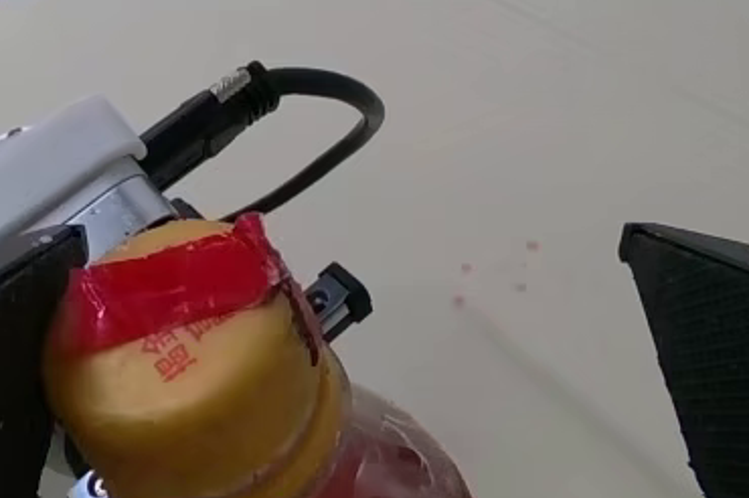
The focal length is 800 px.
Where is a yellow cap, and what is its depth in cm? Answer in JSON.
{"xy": [209, 424], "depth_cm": 7.9}
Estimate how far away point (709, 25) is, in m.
0.394
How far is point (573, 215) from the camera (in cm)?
33.0
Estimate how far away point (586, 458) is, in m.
0.255
